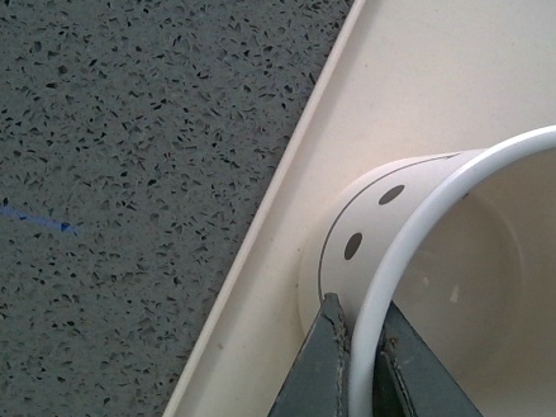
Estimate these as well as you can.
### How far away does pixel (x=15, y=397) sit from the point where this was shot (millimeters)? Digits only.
157

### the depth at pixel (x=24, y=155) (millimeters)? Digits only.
152

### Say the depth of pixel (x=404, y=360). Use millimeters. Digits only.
76

